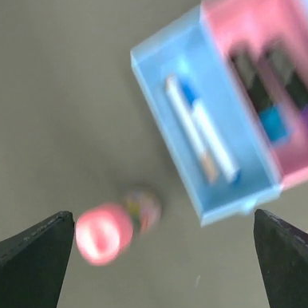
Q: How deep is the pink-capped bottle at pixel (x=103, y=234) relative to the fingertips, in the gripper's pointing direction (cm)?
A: 4.6 cm.
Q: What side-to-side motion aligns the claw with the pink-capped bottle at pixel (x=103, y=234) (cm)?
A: 4.7 cm left.
